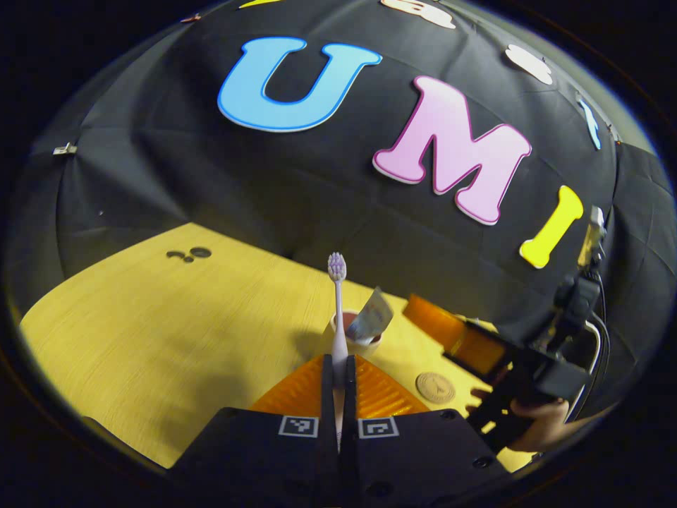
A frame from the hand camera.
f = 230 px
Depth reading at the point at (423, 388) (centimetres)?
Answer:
Somewhere near 30.3 centimeters.
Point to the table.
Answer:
(173, 339)
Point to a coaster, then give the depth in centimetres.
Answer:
(434, 388), 30.8 centimeters
